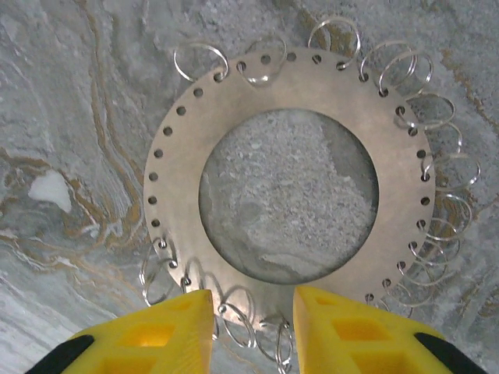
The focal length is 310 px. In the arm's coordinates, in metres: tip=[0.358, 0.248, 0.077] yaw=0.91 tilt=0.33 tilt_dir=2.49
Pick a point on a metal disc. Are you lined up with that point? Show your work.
Metal disc: pixel (309, 83)
Going straight down, the gripper lands at: (253, 244)
Gap right in the image: about 0.027 m
Gap up in the image: about 0.077 m
Image right, in the arm's axes = (cos(yaw), sin(yaw)) = (cos(0.91), sin(0.91)) = (0.614, 0.790)
Image up, in the arm's axes = (-sin(yaw), cos(yaw)) = (-0.790, 0.614)
Move = gap right * image right + gap up * image up = 0.027 * (0.614, 0.790) + 0.077 * (-0.790, 0.614) = (-0.044, 0.069) m
Target = tip + move = (0.358, 0.248) + (-0.044, 0.069) = (0.314, 0.317) m
Length of the move = sqrt((-0.044)^2 + 0.069^2) = 0.082 m
Lined up (within 0.02 m)? 0.082 >= 0.02, so no
